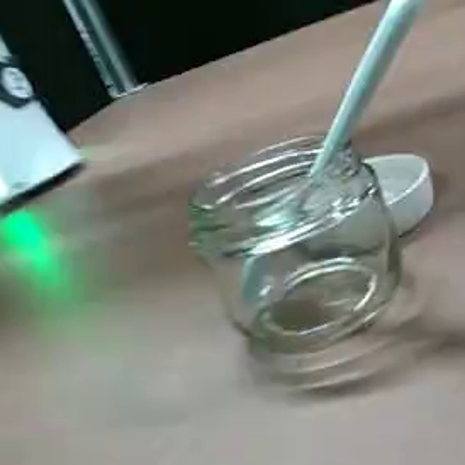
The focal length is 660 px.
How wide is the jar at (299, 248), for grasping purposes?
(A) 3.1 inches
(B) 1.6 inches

(A) 3.1 inches

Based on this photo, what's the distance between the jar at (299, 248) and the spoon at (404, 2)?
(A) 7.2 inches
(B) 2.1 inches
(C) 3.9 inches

(C) 3.9 inches

